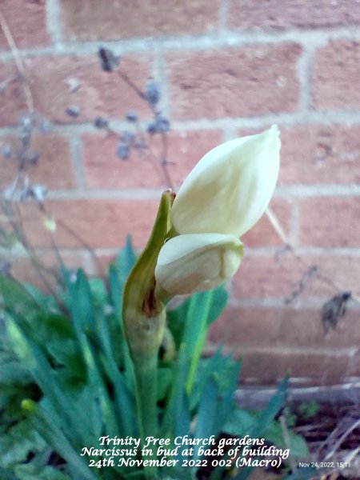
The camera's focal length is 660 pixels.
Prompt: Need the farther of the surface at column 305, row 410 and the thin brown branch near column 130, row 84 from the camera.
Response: The surface at column 305, row 410

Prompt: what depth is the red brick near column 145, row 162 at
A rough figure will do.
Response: 95 centimetres

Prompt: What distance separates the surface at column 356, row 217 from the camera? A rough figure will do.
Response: 95 centimetres

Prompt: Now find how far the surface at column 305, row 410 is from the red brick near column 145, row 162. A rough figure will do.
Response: 47 centimetres

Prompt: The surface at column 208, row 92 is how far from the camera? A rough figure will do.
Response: 89 centimetres

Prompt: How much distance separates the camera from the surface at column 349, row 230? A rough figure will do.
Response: 96 centimetres

